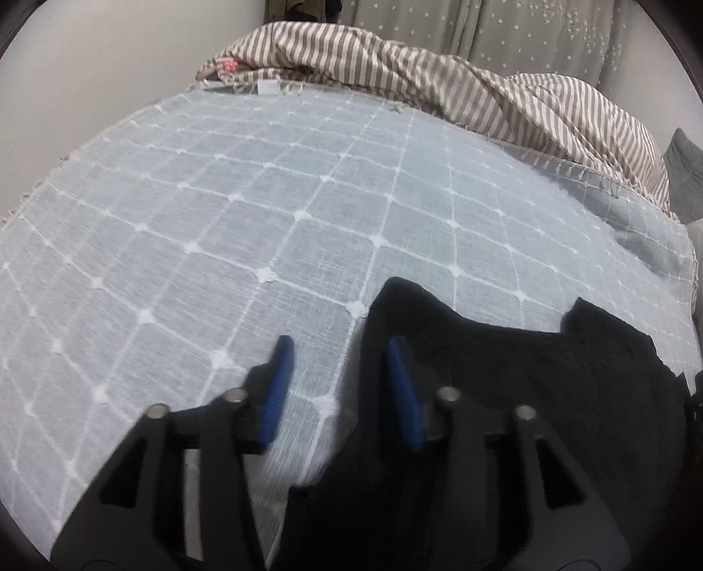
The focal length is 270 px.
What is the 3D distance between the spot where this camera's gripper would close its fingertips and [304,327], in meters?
0.05

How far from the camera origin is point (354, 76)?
482 mm

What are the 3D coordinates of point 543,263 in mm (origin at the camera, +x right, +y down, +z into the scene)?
(245, -14, 256)

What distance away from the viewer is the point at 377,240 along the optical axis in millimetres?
233

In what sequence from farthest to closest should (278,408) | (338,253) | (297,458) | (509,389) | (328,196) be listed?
(328,196)
(338,253)
(509,389)
(297,458)
(278,408)

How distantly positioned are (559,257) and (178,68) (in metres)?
1.62

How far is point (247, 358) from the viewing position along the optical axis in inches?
6.14

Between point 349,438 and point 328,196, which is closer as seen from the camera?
point 349,438

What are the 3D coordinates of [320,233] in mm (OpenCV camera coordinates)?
(-16, -37, 230)

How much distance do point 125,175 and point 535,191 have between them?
2.165ft

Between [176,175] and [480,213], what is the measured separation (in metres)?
0.37

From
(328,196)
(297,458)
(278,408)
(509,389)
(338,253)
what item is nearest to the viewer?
(278,408)

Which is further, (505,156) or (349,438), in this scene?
(505,156)

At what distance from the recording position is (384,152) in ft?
1.15

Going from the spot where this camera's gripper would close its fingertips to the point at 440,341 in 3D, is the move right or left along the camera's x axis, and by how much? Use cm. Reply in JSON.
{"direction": "right", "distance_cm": 6.9}

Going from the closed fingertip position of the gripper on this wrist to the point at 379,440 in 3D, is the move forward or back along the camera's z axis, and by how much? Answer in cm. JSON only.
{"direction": "back", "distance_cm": 2.1}

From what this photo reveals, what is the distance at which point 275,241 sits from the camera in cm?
21.8

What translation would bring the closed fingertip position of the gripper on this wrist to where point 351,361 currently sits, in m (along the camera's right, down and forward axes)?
(0.008, 0.019, 0.033)

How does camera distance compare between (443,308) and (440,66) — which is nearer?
(443,308)

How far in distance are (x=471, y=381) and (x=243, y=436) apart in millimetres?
145

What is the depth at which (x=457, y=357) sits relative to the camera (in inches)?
6.46

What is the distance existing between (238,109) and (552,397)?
612 millimetres

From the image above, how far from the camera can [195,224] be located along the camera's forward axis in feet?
0.72

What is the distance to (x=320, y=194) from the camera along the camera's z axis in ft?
0.87

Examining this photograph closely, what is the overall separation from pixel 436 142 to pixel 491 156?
130 millimetres

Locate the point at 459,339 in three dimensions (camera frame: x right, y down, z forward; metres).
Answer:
(0.084, 0.045, 0.173)

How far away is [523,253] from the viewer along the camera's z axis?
0.851ft
